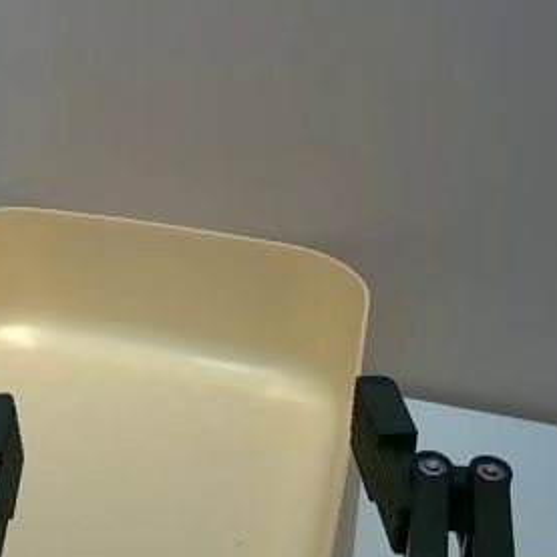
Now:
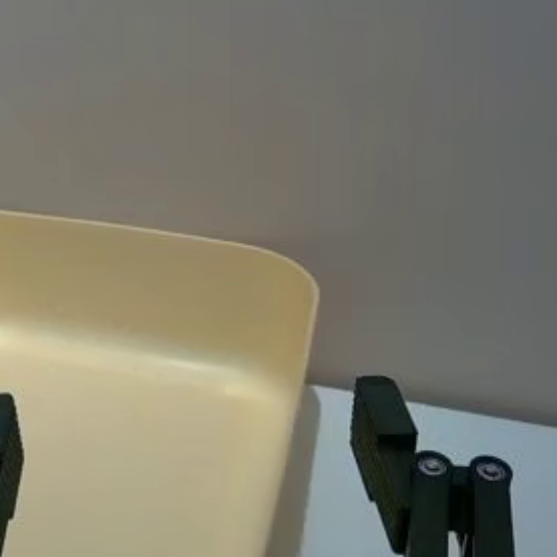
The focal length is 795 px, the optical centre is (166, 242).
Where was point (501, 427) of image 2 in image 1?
[554, 434]
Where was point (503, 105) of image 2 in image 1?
out of view
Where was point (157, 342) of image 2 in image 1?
[198, 344]
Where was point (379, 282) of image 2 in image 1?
[428, 284]
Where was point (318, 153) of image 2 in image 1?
[367, 152]
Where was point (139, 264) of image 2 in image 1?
[181, 264]
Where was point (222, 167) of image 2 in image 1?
[267, 166]
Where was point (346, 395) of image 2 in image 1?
hidden
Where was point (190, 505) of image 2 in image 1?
[234, 512]
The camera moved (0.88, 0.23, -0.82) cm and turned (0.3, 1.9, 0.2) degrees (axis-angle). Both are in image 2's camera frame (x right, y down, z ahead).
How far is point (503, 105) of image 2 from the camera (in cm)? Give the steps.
In image 1: out of view, so can't triangulate
Depth by eye ≈ 36.7 cm
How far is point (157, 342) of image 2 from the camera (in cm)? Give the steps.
In image 1: (198, 344)
Lens distortion: small
Corrected for the turn = (198, 344) rotated by (-0.3, -1.9, -0.2) degrees = (172, 348)
Shift in x = 172 - 157 = 15 px
Pixels from centre = 172 - 166 = 6 px
Depth = (focal length · move right - pixels from centre · move ahead) / shift = (795 · 0.88 - 6 · (-0.82)) / 15 = (699.6 - (-4.92)) / 15 = 704.52 / 15 = 47.0 cm
